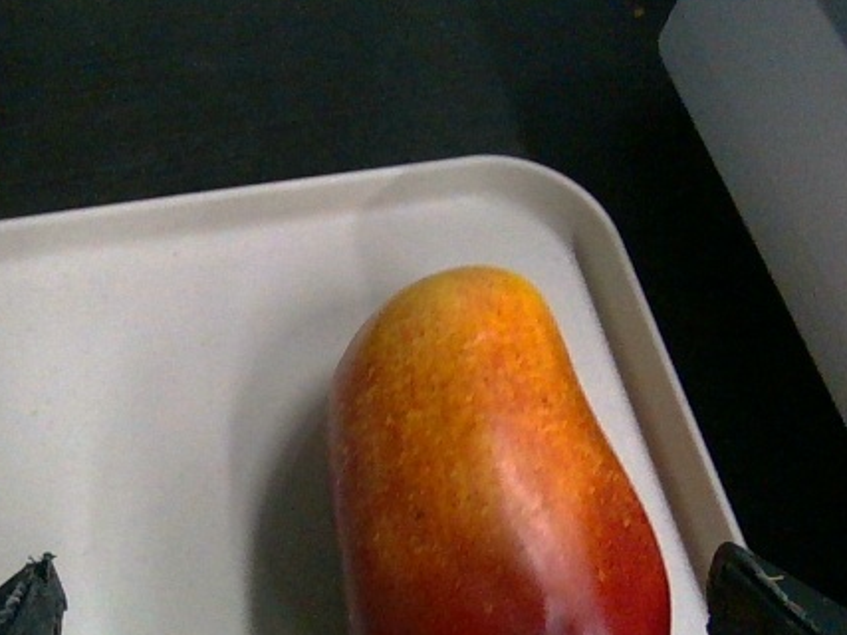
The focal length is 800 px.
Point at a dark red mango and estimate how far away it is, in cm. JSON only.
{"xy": [500, 570], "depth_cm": 13.1}
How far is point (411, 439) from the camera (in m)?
0.143
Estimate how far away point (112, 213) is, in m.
0.220
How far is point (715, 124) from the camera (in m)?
0.196
